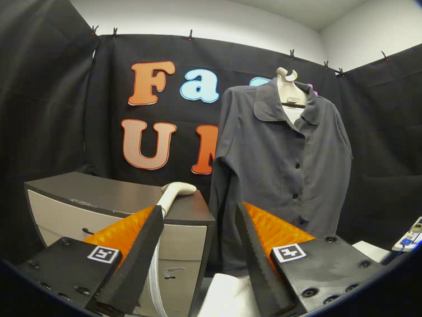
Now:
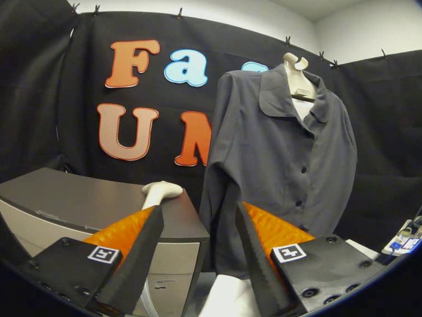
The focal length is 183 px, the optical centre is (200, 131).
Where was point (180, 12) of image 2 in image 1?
[190, 33]
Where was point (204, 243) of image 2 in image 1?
[212, 228]
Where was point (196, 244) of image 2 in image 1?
[205, 228]
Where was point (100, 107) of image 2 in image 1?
[124, 122]
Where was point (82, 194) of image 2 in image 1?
[110, 190]
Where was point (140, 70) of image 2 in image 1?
[159, 89]
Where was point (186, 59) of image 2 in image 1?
[199, 78]
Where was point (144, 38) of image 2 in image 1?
[160, 60]
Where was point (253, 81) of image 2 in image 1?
[249, 93]
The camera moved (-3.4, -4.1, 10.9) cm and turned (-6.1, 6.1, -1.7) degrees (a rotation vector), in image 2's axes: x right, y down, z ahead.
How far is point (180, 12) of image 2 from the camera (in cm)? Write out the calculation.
Same point in image 1: (190, 33)
Lens distortion: too large to triangulate
Estimated depth ≈ 101.7 cm
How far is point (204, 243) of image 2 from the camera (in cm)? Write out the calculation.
Same point in image 1: (212, 228)
Lens distortion: too large to triangulate
Estimated depth ≈ 32.2 cm
